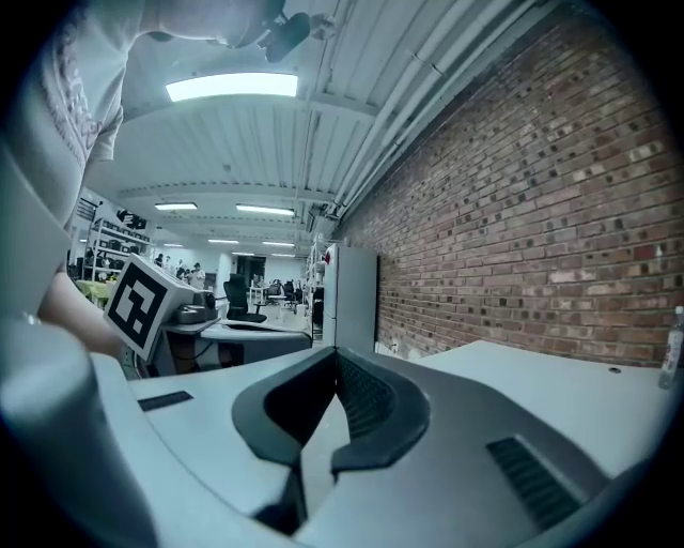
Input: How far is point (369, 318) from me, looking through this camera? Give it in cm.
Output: 186.7 centimetres
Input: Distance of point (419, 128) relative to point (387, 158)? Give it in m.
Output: 0.502 metres
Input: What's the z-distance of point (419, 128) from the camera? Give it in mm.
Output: 1187 millimetres
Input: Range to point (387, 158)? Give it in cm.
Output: 162.7 centimetres
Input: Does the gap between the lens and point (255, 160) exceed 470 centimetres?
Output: No
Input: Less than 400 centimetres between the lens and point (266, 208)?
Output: Yes
